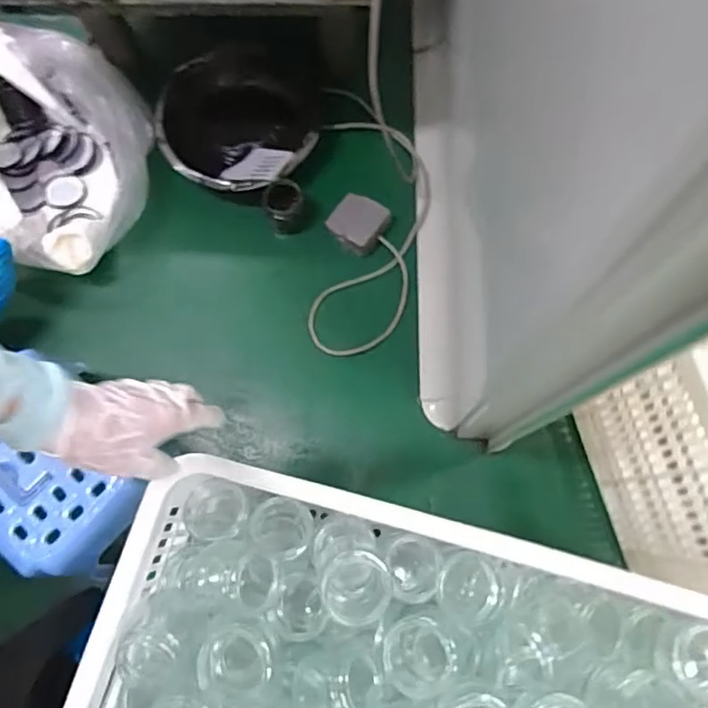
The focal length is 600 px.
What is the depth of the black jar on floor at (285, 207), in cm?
95.6
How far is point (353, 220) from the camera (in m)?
0.945
